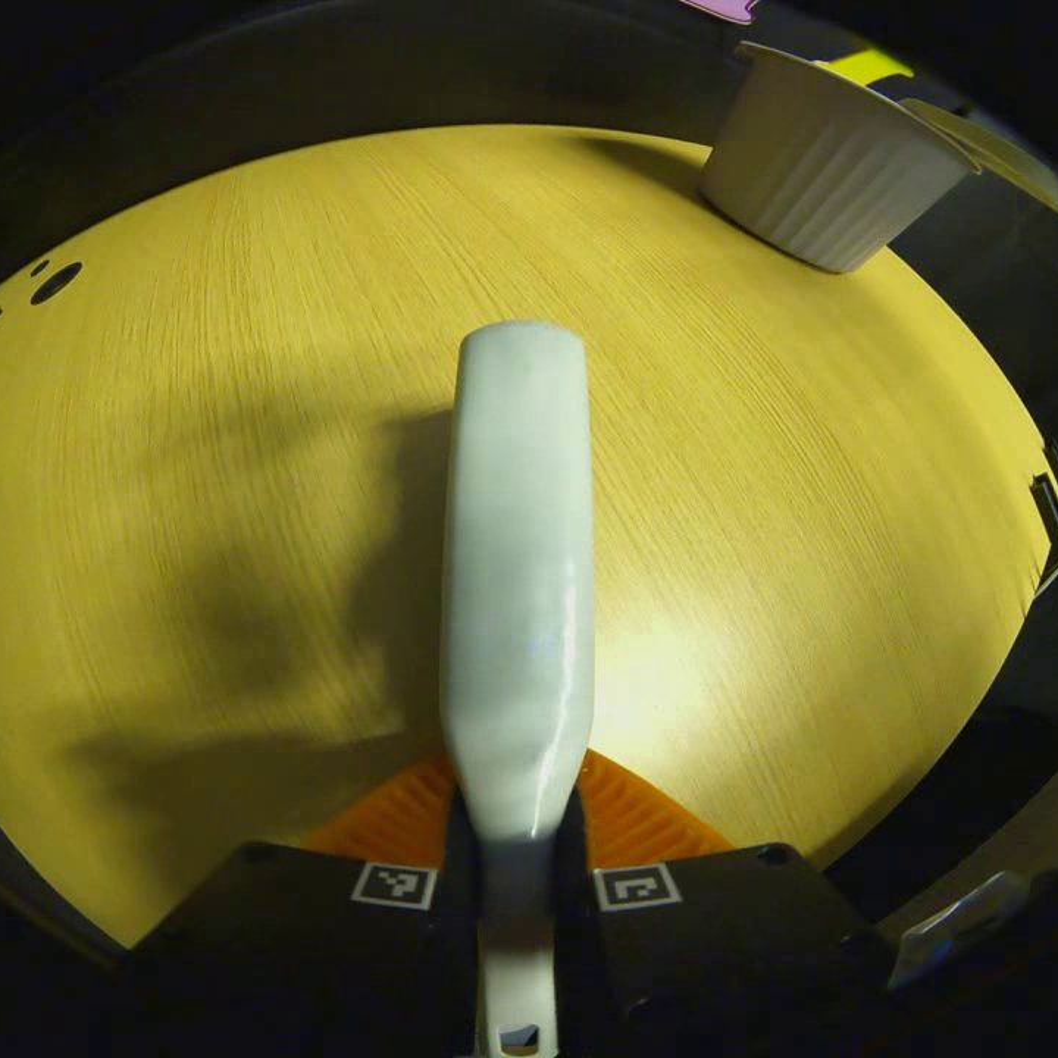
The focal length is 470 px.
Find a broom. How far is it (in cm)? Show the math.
Location: (517, 560)
Opposite edges: (441, 689), (594, 689)
Size in pixels = 594 - 441 = 153 px
Actual size: about 3.4 cm
Depth = focal length * actual size / size in pixels = 470 * 3.4 / 153 = 10.4 cm
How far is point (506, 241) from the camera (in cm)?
20.4
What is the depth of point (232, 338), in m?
0.17
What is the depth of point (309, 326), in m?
0.17
